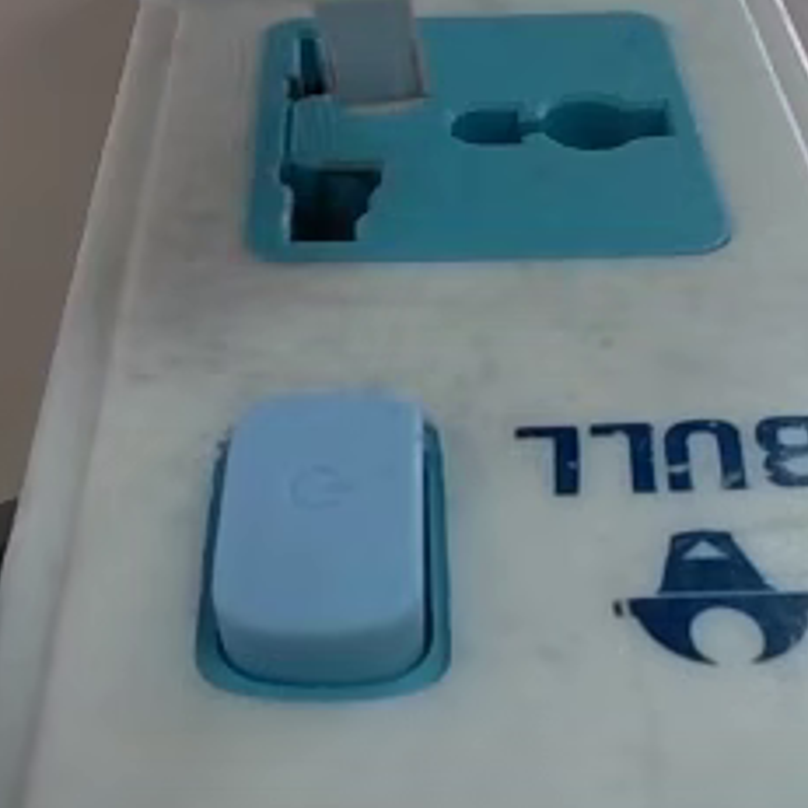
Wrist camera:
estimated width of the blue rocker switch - 1.1 cm
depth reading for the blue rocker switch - 7.1 cm
